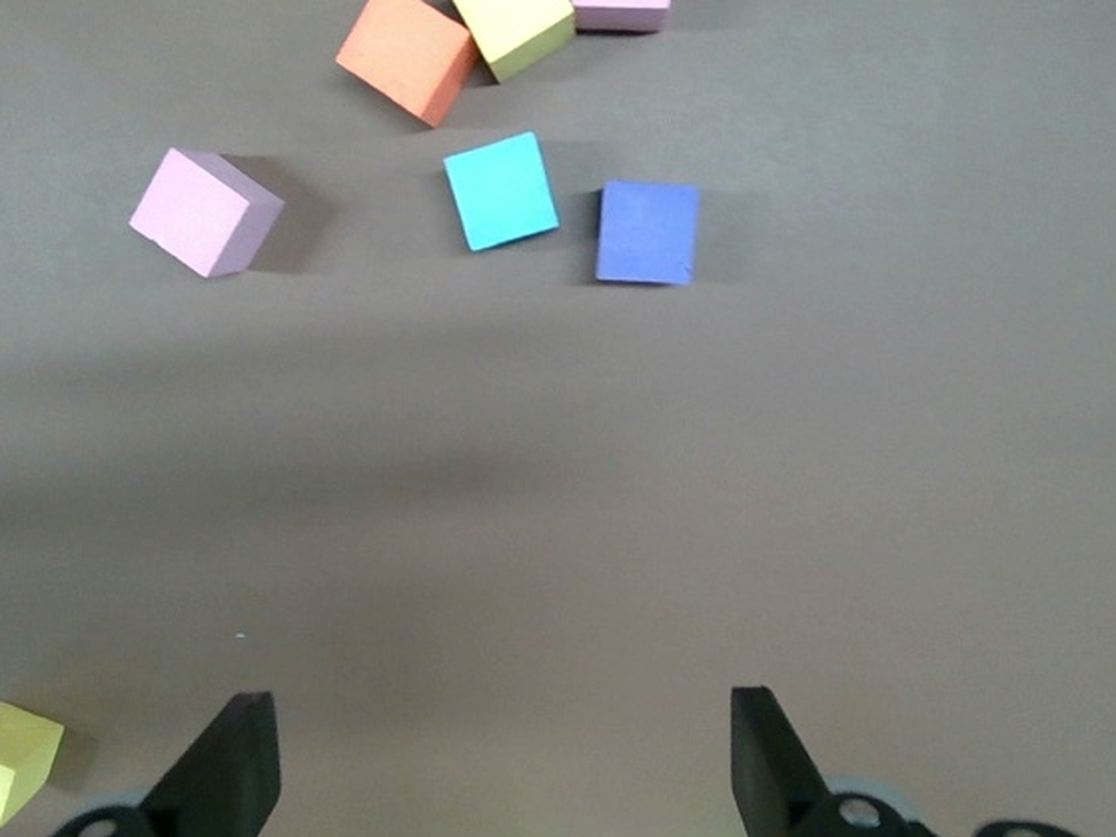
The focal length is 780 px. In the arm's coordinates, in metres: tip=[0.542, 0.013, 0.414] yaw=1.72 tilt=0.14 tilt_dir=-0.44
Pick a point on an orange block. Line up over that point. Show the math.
Orange block: at (404, 46)
Spot straight below the gripper: (580, 369)
Error right in the image ~ -0.105 m
Error up in the image ~ 0.211 m
Image right, in the arm's axes = (cos(yaw), sin(yaw)) = (cos(1.72), sin(1.72)) = (-0.149, 0.989)
Image up, in the arm's axes = (-sin(yaw), cos(yaw)) = (-0.989, -0.149)
Move = error right * image right + error up * image up = -0.105 * (-0.149, 0.989) + 0.211 * (-0.989, -0.149) = (-0.193, -0.135) m
New position = tip + move = (0.542, 0.013) + (-0.193, -0.135) = (0.349, -0.122) m
Length of the move = sqrt((-0.193)**2 + (-0.135)**2) = 0.236 m
Lined up to begin with (within 0.02 m)? 0.236 >= 0.02, so no
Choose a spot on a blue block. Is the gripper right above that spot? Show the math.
Blue block: at (498, 180)
Spot straight below the gripper: (580, 369)
Error right in the image ~ -0.050 m
Error up in the image ~ 0.131 m
Image right, in the arm's axes = (cos(yaw), sin(yaw)) = (cos(1.72), sin(1.72)) = (-0.149, 0.989)
Image up, in the arm's axes = (-sin(yaw), cos(yaw)) = (-0.989, -0.149)
Move = error right * image right + error up * image up = -0.050 * (-0.149, 0.989) + 0.131 * (-0.989, -0.149) = (-0.122, -0.069) m
New position = tip + move = (0.542, 0.013) + (-0.122, -0.069) = (0.420, -0.056) m
Length of the move = sqrt((-0.122)**2 + (-0.069)**2) = 0.140 m
Lined up (within 0.02 m)? 0.140 >= 0.02, so no
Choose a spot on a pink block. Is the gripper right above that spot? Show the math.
Pink block: at (204, 210)
Spot straight below the gripper: (580, 369)
Error right in the image ~ -0.239 m
Error up in the image ~ 0.116 m
Image right, in the arm's axes = (cos(yaw), sin(yaw)) = (cos(1.72), sin(1.72)) = (-0.149, 0.989)
Image up, in the arm's axes = (-sin(yaw), cos(yaw)) = (-0.989, -0.149)
Move = error right * image right + error up * image up = -0.239 * (-0.149, 0.989) + 0.116 * (-0.989, -0.149) = (-0.079, -0.254) m
New position = tip + move = (0.542, 0.013) + (-0.079, -0.254) = (0.463, -0.241) m
Length of the move = sqrt((-0.079)**2 + (-0.254)**2) = 0.266 m
Lined up (within 0.02 m)? 0.266 >= 0.02, so no
